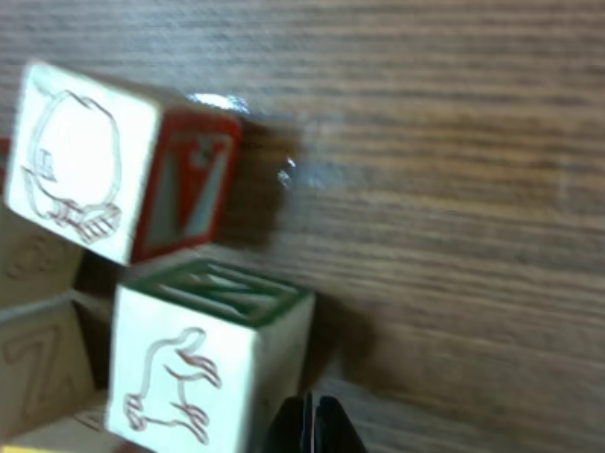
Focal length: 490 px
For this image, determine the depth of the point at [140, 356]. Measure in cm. Estimated at 8.9 cm.
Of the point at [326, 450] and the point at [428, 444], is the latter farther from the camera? Yes
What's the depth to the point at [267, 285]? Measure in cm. Looks like 10.4 cm.
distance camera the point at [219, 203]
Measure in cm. Roughly 10.8 cm.
